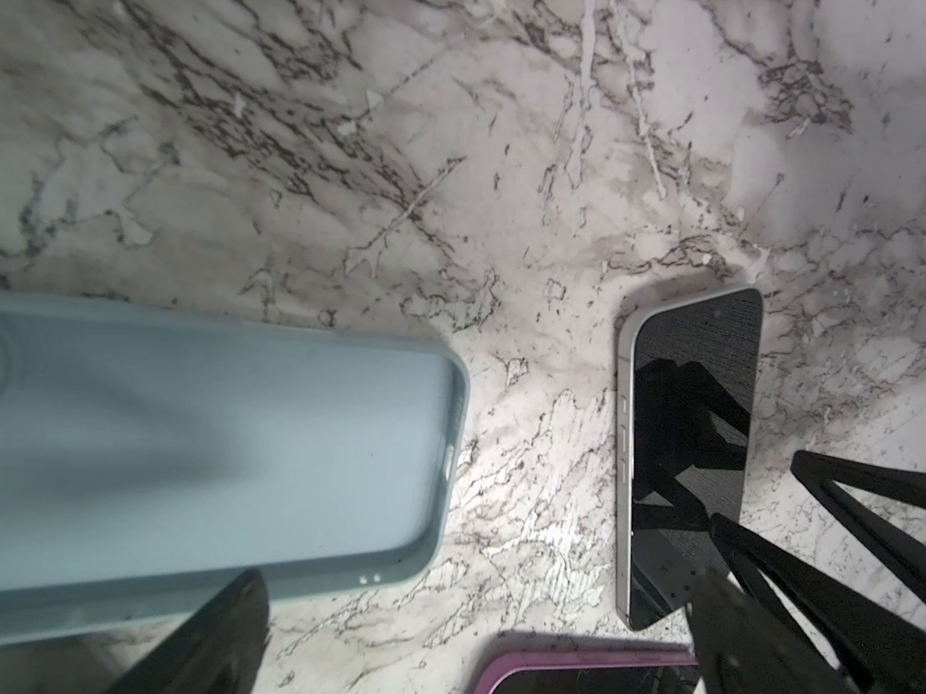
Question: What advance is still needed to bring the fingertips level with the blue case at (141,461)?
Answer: 0.9in

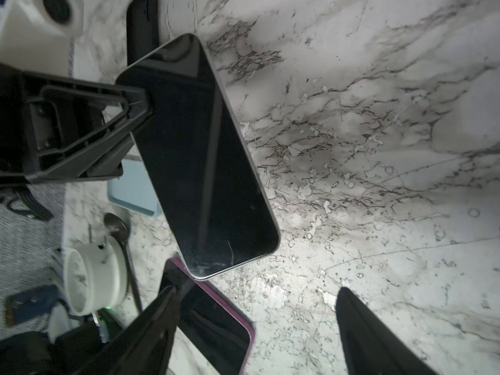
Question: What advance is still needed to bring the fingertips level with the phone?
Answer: 2.8in

